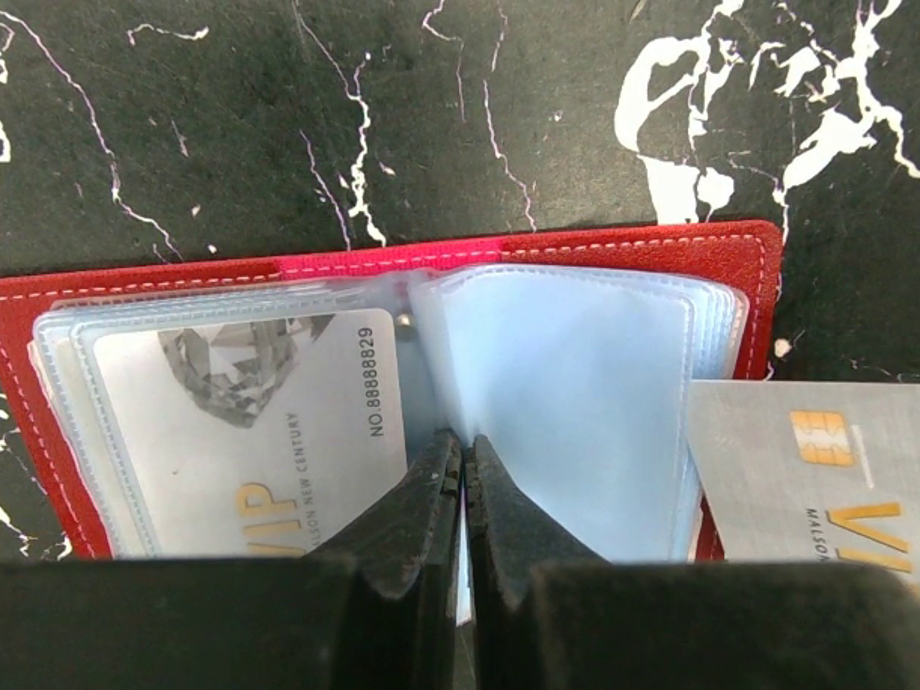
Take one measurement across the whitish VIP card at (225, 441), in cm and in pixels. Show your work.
Physical size ≈ 5.7 cm
Endpoints: (117, 451), (402, 425)
Apparent size = sqrt((402 - 117)^2 + (451 - 425)^2) = 286 px
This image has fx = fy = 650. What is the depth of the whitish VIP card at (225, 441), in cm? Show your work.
Distance = focal length * physical size / apparent size = 650 * 5.7 / 286 = 13.0 cm
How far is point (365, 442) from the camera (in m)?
0.13
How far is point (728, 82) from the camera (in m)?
0.12
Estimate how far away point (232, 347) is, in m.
0.12
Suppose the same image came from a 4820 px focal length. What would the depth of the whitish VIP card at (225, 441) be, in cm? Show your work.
Distance = focal length * physical size / apparent size = 4820 * 5.7 / 286 = 96.1 cm
